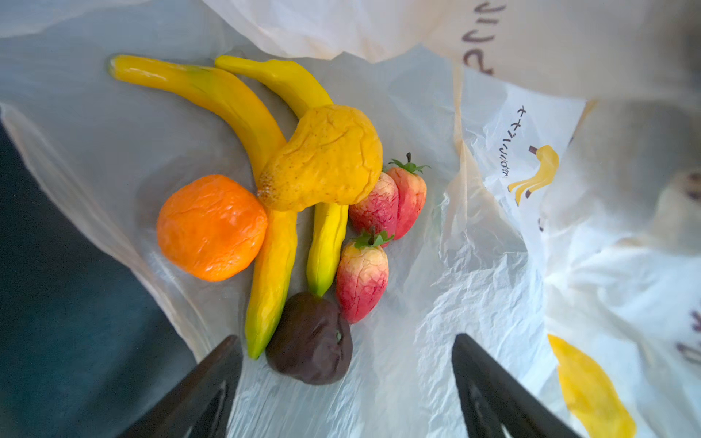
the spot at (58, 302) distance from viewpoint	0.122m
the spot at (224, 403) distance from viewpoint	0.082m
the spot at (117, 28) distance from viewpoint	0.139m
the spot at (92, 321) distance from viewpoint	0.129m
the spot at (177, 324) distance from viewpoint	0.152m
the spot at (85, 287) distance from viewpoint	0.128m
